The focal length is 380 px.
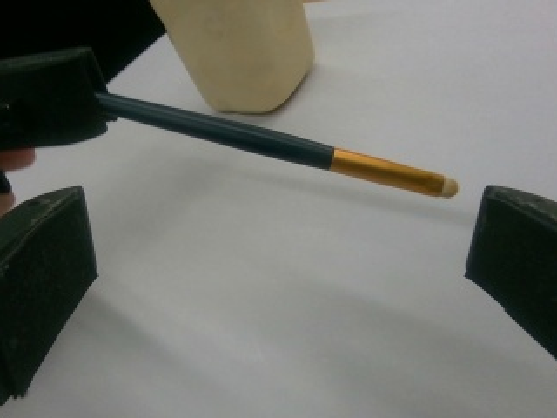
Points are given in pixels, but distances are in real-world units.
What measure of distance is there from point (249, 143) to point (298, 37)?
0.20m

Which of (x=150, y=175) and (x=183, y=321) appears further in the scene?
(x=150, y=175)

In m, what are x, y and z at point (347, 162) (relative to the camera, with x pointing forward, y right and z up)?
(0.119, 0.021, 0.014)

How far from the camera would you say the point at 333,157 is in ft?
0.39

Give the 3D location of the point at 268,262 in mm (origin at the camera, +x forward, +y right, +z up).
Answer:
(209, -6, -29)

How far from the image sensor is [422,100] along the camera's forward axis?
254 millimetres

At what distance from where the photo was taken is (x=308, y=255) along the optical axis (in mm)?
203

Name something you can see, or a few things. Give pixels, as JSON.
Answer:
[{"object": "gold band", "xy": [385, 173]}]

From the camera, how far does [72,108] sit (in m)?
0.11

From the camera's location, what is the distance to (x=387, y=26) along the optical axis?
13.01 inches

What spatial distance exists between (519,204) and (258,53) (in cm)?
22.1

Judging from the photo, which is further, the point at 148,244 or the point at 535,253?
the point at 148,244

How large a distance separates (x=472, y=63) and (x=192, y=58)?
0.20 meters

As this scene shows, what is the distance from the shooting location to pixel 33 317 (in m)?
0.06

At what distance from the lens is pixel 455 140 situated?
0.22 meters

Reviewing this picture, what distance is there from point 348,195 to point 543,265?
147 millimetres

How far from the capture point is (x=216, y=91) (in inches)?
11.71

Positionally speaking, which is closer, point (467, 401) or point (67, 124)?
point (67, 124)
